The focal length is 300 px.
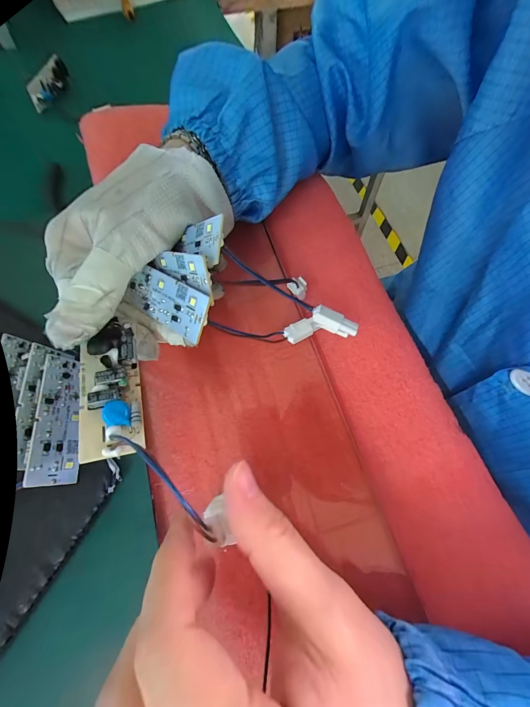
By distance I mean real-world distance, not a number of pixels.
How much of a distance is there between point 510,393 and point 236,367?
0.182 m

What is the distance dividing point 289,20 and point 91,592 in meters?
0.875

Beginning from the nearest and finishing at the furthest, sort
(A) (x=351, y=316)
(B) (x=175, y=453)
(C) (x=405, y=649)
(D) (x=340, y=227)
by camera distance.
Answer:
1. (C) (x=405, y=649)
2. (B) (x=175, y=453)
3. (A) (x=351, y=316)
4. (D) (x=340, y=227)

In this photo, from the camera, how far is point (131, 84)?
1.742 feet

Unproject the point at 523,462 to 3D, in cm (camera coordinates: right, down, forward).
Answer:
(16.8, 7.1, 19.3)

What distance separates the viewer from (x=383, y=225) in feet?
3.932

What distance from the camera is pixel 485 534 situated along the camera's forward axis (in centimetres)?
16.1

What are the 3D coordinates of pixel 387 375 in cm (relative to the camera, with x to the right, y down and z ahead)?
(7.9, 1.4, 19.4)

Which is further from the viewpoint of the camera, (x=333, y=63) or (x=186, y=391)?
(x=333, y=63)

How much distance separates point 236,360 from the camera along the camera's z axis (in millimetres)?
196

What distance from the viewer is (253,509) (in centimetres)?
9.8

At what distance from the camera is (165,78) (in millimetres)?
532

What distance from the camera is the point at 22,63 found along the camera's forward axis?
1.250 ft

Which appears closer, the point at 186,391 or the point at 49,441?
the point at 49,441

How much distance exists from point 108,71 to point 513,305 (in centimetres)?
68.4

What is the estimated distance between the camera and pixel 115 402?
0.126m

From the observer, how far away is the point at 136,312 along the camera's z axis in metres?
0.164

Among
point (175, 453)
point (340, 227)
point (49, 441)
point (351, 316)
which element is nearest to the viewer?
point (49, 441)

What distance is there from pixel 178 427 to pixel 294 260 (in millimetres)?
146

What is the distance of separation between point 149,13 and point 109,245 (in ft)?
1.784

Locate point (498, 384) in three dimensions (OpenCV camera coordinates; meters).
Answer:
(0.159, 0.021, 0.203)

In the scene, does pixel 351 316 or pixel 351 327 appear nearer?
pixel 351 327

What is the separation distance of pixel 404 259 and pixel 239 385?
1.153 metres
